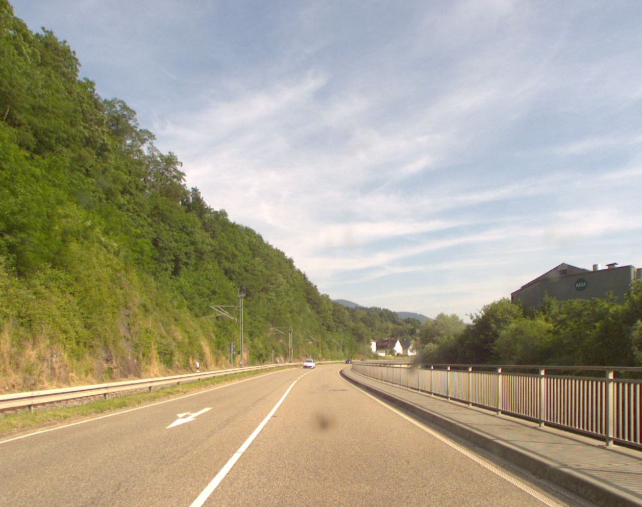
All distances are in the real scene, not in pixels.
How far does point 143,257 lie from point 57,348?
27.7 m

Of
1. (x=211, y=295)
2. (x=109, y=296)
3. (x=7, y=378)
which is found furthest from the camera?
(x=211, y=295)

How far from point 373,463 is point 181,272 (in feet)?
239

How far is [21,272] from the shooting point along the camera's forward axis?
91.1 feet

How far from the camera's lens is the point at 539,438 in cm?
784

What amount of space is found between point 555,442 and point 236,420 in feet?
25.1

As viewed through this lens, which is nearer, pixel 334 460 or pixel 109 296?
pixel 334 460

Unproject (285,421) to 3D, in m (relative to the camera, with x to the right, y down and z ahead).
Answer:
(-0.89, 4.10, 11.73)

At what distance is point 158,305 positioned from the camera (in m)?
55.9

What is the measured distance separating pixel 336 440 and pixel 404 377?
1547 centimetres

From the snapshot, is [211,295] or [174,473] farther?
[211,295]

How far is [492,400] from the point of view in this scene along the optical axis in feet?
39.6

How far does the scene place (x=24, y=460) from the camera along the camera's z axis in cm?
705

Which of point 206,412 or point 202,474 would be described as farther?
point 206,412

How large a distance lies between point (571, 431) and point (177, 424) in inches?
330

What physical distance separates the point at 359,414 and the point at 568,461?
776 cm

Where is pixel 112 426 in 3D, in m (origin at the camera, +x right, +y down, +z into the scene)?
(-4.87, 3.93, 10.86)

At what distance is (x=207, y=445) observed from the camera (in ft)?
27.3

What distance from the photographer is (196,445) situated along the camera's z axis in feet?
27.3

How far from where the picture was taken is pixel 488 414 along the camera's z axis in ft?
37.2

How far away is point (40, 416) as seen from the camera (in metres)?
11.1

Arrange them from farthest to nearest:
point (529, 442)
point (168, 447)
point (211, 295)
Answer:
point (211, 295) > point (168, 447) > point (529, 442)

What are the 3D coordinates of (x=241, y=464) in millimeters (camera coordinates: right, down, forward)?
(-1158, 2971, 6642)
